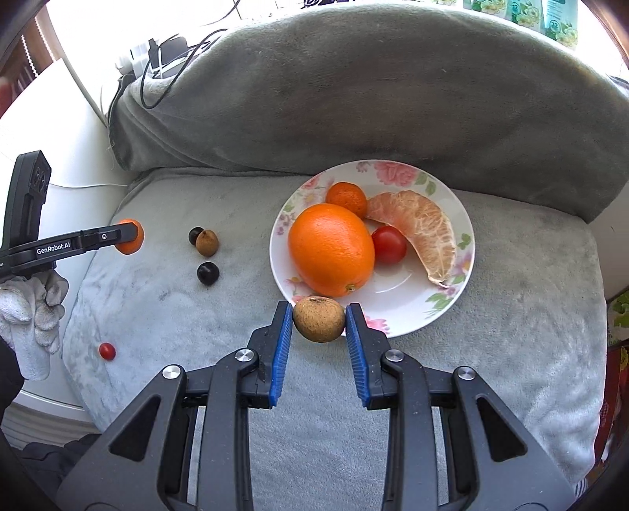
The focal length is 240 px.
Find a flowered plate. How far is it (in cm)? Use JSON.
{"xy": [398, 302], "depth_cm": 17.8}
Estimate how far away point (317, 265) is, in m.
0.168
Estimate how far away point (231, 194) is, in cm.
31.2
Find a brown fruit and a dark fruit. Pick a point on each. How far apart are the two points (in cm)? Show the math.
Brown fruit: pixel (317, 316), depth ≈ 10.9 cm
Dark fruit: pixel (208, 272), depth ≈ 23.4 cm
Difference in the image plane ≈ 11.2 cm
Depth difference = 23.4 - 10.9 = 12.5 cm
Total distance = sqrt(difference in the image plane^2 + depth difference^2) = sqrt(11.2^2 + 12.5^2) = 16.8 cm
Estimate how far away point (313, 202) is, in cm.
24.2
